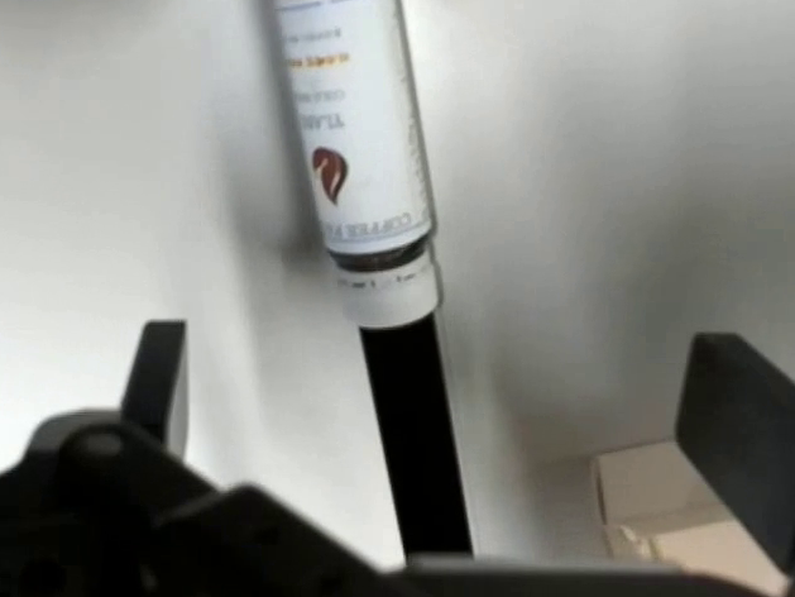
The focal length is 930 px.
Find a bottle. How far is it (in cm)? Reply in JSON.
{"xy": [338, 3], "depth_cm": 18.1}
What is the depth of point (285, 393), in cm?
23.7
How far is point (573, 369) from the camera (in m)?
0.217
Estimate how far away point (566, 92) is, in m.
0.193
